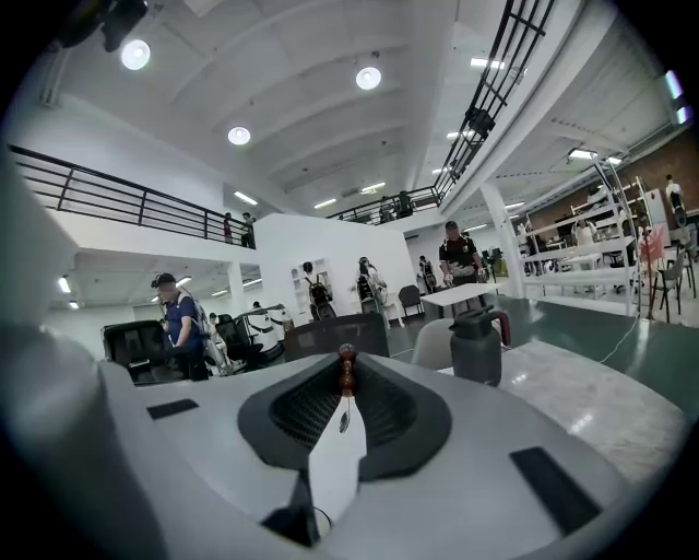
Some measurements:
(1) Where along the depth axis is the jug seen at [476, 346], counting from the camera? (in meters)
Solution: 0.30 metres
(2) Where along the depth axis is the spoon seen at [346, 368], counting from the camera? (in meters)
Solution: 0.10 metres
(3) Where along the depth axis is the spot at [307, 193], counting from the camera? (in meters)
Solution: 5.63 metres
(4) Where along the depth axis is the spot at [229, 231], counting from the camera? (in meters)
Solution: 3.48 metres
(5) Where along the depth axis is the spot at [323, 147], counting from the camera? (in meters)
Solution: 3.92 metres
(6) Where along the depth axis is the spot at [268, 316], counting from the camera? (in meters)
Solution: 3.13 metres
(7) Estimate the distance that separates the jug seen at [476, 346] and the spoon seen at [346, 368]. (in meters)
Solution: 0.36 metres
